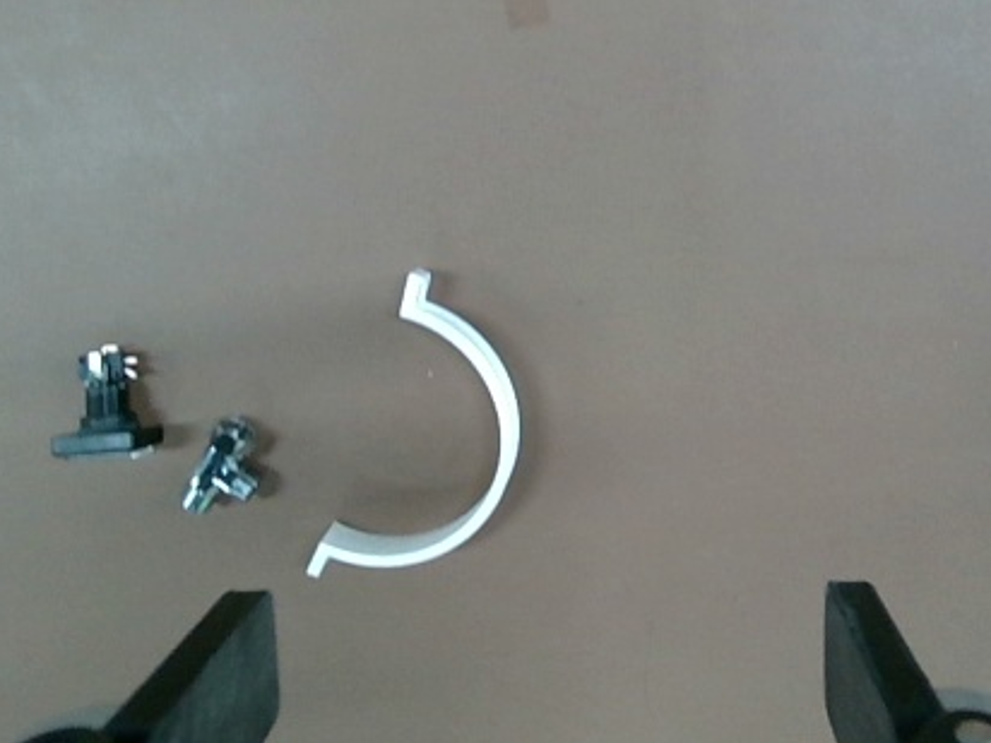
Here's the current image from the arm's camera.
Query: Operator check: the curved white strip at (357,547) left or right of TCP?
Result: Left
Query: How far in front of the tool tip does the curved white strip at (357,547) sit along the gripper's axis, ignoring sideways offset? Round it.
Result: 38cm
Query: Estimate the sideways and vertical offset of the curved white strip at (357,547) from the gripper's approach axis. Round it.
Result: 14cm left, 15cm down
